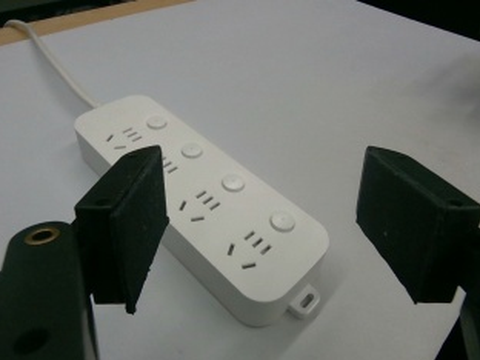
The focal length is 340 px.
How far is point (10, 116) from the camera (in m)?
0.30
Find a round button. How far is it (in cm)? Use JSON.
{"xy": [282, 220], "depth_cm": 20.1}
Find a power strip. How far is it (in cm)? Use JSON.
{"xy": [245, 240], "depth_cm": 19.1}
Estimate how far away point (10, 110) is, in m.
0.31
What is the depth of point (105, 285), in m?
0.08
